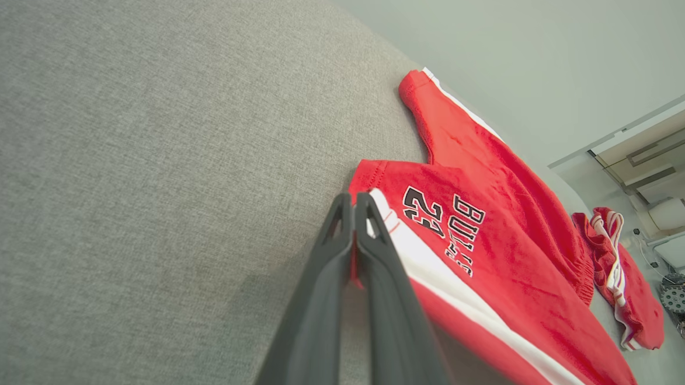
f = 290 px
The shorts located at (496, 265) has a depth from the camera of 22.0 cm.
Along the camera's viewing axis, pixel (271, 87) is 19.7 cm out.
The range from the camera to pixel (249, 67) is 19.4 cm.
The front-to-back separation from pixel (41, 288) back to pixel (205, 137) is 5.2 cm.
Measured from the camera, pixel (584, 325) is 21.4 cm away.
Pixel (561, 240) sits 29.2 cm from the camera.
Pixel (638, 24) is at a depth of 55.4 cm.
